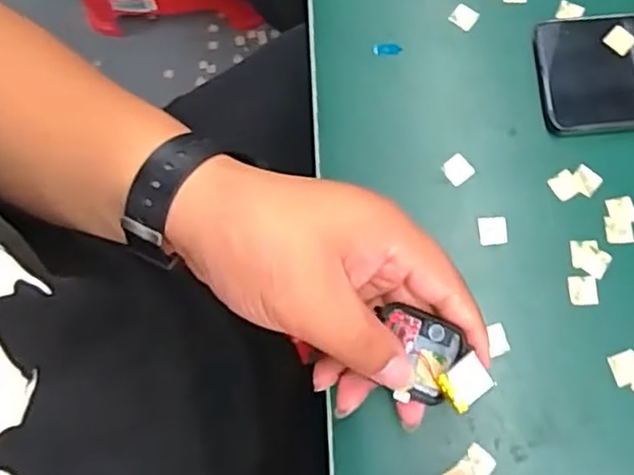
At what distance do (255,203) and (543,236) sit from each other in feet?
0.564

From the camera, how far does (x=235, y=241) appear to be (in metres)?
0.267

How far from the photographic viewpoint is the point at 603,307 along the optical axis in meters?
0.335

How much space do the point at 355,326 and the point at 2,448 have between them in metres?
0.127

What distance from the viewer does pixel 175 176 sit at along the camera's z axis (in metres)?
0.284

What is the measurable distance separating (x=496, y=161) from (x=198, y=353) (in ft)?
0.717

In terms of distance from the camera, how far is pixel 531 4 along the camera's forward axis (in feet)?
1.241

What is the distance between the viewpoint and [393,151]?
1.236ft

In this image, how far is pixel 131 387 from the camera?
349 mm

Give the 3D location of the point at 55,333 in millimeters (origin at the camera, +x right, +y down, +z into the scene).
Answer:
(-103, 36, 299)

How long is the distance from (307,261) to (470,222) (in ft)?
0.429

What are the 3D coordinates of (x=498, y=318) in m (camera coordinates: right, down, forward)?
(0.103, 0.045, 0.345)

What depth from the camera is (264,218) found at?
0.274m

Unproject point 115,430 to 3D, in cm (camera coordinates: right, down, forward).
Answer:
(-8.4, 8.3, 32.5)

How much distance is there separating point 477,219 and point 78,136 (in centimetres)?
20.8

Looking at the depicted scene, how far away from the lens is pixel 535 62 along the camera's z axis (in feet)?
1.202

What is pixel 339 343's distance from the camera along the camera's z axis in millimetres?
275

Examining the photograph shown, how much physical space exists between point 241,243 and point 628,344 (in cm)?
21.8
